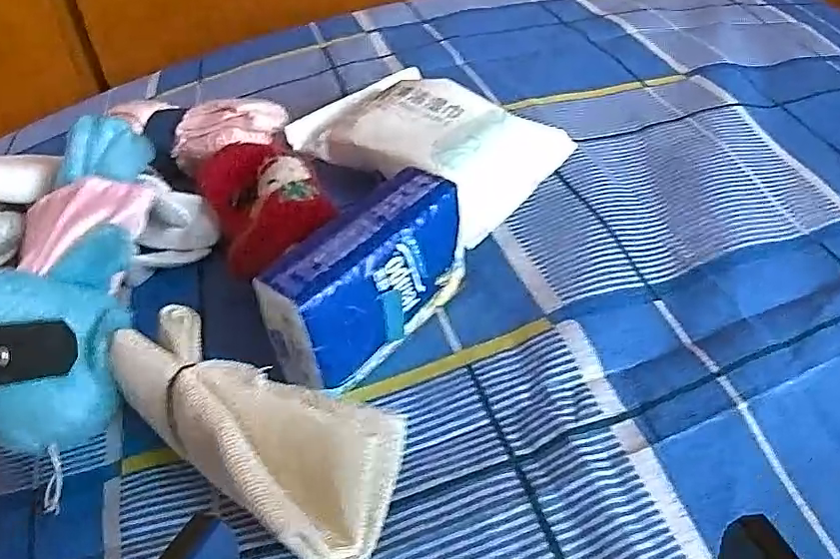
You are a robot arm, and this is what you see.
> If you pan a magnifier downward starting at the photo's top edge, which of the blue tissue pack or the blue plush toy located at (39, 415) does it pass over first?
The blue tissue pack.
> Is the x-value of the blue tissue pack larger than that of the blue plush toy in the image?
Yes.
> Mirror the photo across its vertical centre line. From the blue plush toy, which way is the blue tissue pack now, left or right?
Left.
